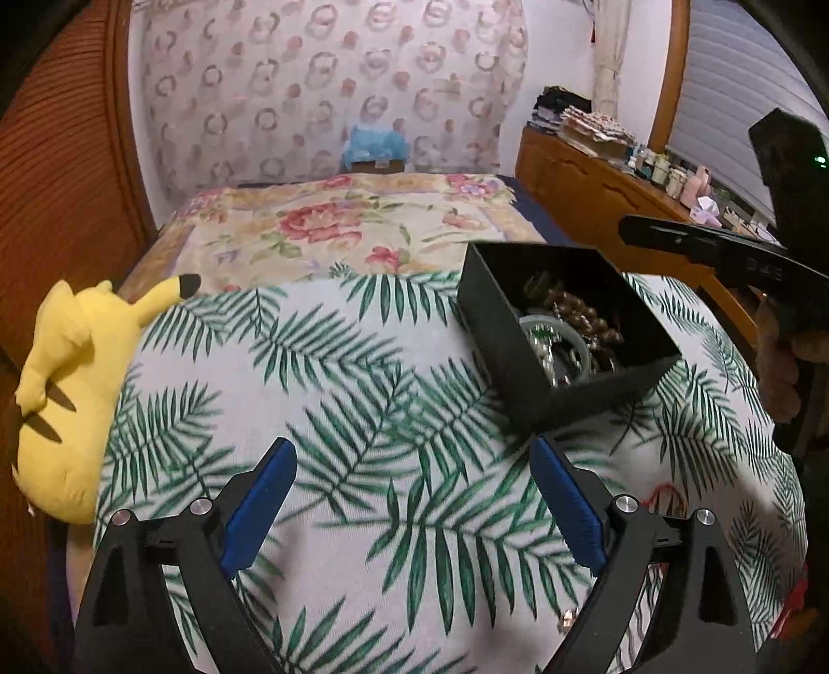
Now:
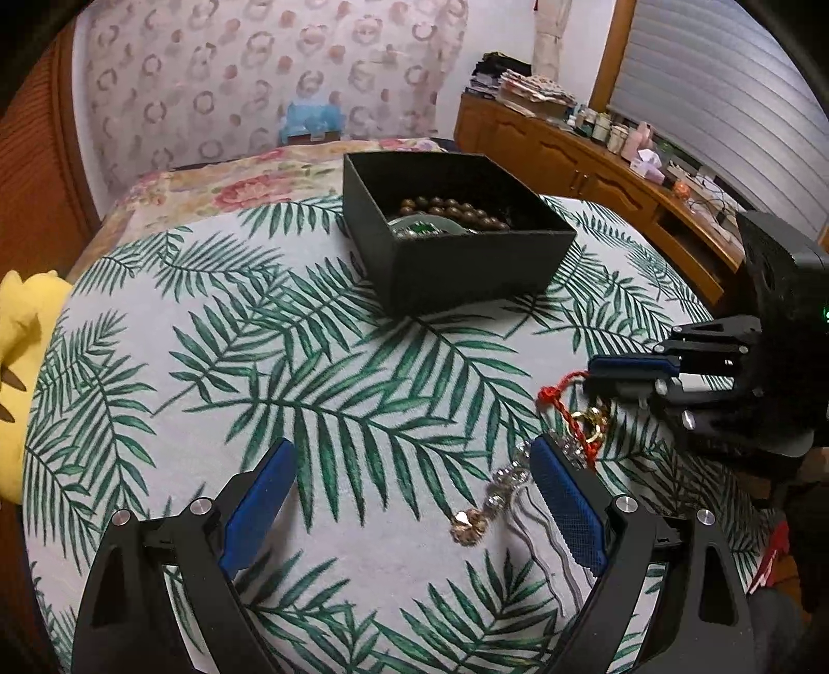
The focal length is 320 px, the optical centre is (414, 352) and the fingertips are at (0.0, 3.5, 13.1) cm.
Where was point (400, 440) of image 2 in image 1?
[527, 557]
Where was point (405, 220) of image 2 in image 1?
[526, 322]
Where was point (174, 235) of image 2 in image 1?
[266, 296]
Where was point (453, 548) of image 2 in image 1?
[556, 638]
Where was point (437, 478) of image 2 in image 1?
[553, 586]
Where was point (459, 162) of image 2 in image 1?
[575, 256]
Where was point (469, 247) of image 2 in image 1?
[605, 386]
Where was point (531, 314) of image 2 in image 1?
[630, 425]
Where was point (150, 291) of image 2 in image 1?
[247, 368]
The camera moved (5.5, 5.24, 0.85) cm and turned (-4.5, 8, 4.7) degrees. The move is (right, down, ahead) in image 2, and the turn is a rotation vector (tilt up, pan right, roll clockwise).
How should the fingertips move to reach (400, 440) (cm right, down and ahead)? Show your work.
Same point in image 1: (527, 557)
Lens distortion: too large to triangulate
Depth by eye ≈ 14.5 cm
Right of the camera = (x - centre x) × depth / focal length = (400 - 414) × 14.5 / 320 = -0.6 cm
Down from the camera = (y - centre y) × depth / focal length = (440 - 352) × 14.5 / 320 = 4.0 cm
Offset = (right, down, depth) - fingertips = (-0.6, 4.0, 14.5) - (0.0, 3.5, 13.1) = (-0.6, 0.5, 1.4) cm
Between the fingers? maybe
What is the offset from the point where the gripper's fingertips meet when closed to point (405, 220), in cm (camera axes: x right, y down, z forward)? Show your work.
Same point in image 1: (526, 322)
Lens distortion: too large to triangulate
Depth by eye ≈ 22.4 cm
Right of the camera ≈ -0.7 cm
Down from the camera ≈ -9.9 cm
Offset = (right, down, depth) - fingertips = (-0.7, -9.9, 22.4) - (0.0, 3.5, 13.1) = (-0.7, -13.4, 9.3) cm
Between the fingers? no
